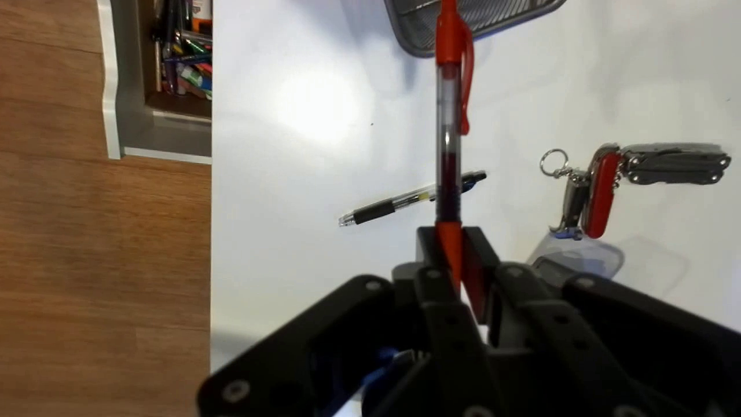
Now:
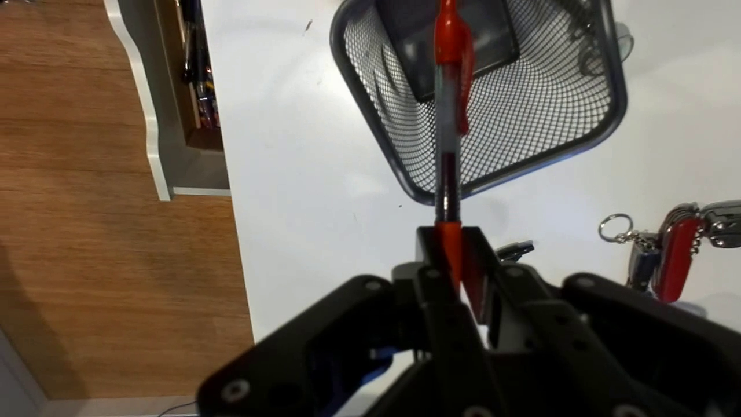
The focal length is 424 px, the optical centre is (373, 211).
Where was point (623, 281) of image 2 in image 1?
[558, 218]
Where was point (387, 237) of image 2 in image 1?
[357, 158]
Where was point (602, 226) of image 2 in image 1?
[543, 161]
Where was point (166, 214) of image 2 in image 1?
[98, 206]
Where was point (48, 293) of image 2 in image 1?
out of view
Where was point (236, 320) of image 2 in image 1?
[162, 331]
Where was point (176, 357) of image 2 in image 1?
[86, 374]
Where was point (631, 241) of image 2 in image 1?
[566, 176]
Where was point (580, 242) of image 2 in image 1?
[524, 175]
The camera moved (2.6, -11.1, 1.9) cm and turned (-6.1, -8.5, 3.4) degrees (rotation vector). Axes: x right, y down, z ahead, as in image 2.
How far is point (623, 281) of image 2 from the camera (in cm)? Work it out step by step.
Match in image 1: (558, 218)
Lens distortion: small
With the camera's turn undone = (558, 218) rotated by (6.1, 8.5, -3.4) degrees = (639, 157)
Parallax in y = 157 - 281 = -124 px
Pixels from centre = 157 - 211 = -54 px
Depth = (focal length * move down - pixels from centre * move ahead) / parallax = (424 * (-11.1) - (-54) * 1.9) / (-124) = (-4706.4 - (-102.6)) / (-124) = -4603.8 / (-124) = 37.1 cm
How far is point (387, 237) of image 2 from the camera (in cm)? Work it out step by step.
Match in image 1: (357, 158)
Lens distortion: small
With the camera's turn undone = (357, 158) rotated by (6.1, 8.5, -3.4) degrees = (416, 110)
Parallax in y = 110 - 237 = -127 px
Pixels from centre = 110 - 211 = -101 px
Depth = (focal length * move down - pixels from centre * move ahead) / parallax = (424 * (-11.1) - (-101) * 1.9) / (-127) = (-4706.4 - (-191.9)) / (-127) = -4514.5 / (-127) = 35.5 cm
